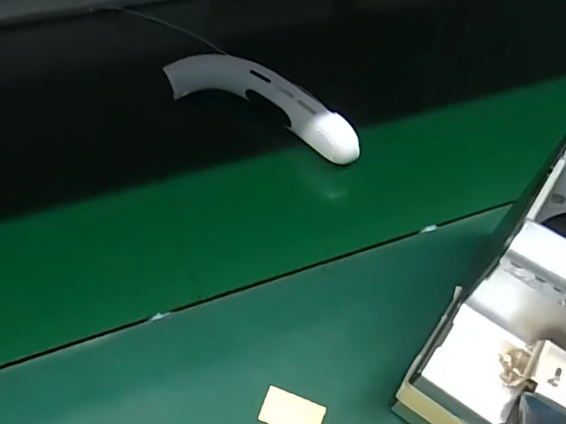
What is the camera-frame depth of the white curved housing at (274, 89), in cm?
47.6
